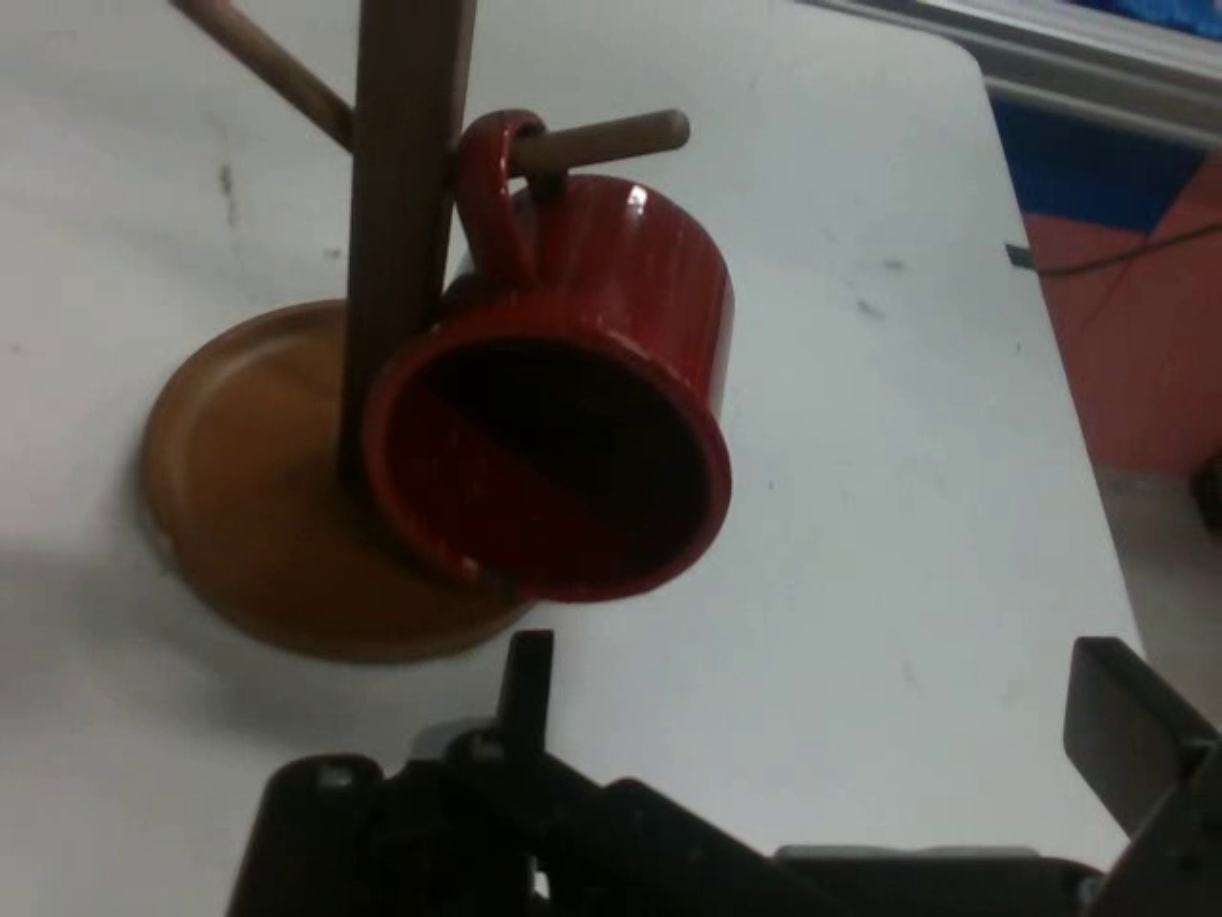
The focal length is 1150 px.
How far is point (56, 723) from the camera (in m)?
0.333
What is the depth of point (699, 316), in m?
0.317
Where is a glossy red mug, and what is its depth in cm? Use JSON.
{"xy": [575, 411], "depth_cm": 38.5}
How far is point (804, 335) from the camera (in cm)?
51.5
